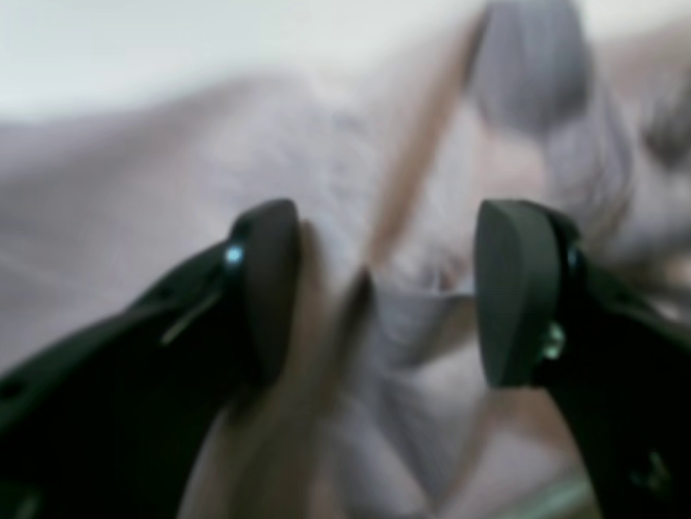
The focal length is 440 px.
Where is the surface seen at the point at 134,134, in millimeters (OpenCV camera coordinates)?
(-67, -40, 147)

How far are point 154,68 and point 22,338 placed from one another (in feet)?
0.302

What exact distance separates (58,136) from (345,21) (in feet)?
0.348

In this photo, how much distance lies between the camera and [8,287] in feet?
0.439

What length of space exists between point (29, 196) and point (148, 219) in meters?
0.032

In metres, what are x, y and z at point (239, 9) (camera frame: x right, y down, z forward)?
(-0.038, -0.091, 0.163)

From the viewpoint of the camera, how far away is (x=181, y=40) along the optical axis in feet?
0.513

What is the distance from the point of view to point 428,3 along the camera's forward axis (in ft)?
0.580

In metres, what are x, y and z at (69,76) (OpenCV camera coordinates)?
(-0.087, -0.058, 0.148)

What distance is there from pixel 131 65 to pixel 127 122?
2.1 cm

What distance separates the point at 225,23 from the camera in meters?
0.161

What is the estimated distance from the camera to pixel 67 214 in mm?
140

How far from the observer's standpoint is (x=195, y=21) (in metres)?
0.159

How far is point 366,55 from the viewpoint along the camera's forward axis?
0.545 feet

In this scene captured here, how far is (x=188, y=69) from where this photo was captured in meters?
0.155

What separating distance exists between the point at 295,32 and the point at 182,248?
0.293 ft

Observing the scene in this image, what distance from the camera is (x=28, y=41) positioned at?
0.486 feet
